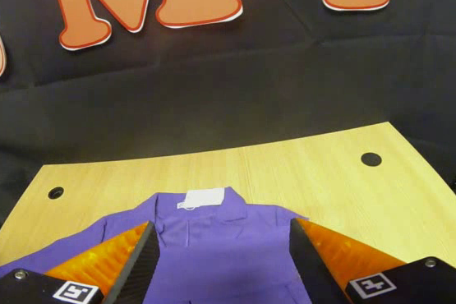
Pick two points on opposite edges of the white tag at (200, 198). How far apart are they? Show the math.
Real span ≈ 8.6 cm
Opposite edges: (183, 200), (224, 197)
Apparent span = √((224 - 183)² + (200 - 197)²) = 41 px
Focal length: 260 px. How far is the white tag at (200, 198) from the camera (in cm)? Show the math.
Depth = focal length · real span / apparent span = 260 · 8.6 / 41 = 54.5 cm
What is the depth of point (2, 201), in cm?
67.0
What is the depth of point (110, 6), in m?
0.42
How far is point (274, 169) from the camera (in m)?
0.60
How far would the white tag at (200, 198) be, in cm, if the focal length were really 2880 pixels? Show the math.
Depth = focal length · real span / apparent span = 2880 · 8.6 / 41 = 604.1 cm
